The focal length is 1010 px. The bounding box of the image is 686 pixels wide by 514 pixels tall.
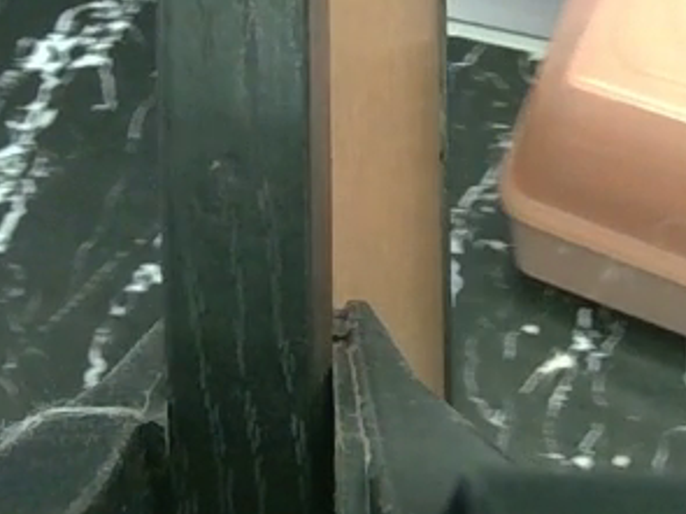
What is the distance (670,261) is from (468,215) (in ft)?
0.559

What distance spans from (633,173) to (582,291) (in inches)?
5.65

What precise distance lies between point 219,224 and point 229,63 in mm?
17

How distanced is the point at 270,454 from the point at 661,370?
52.1 cm

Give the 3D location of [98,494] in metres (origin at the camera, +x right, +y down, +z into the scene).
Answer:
(-0.019, 0.018, 0.078)

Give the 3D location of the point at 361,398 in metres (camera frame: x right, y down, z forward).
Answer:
(0.002, 0.014, 0.103)

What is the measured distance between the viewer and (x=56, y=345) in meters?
0.631

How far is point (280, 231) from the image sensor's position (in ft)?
0.352

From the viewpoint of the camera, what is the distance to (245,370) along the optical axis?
10.8 centimetres

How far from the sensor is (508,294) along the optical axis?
61.9cm

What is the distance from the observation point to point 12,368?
62.8 centimetres

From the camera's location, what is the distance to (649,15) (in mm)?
443

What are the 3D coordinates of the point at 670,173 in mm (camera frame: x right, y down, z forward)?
(144, -37, 447)

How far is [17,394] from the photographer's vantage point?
621 millimetres

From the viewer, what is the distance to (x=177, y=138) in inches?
4.25

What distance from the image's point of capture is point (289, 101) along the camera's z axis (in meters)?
0.107
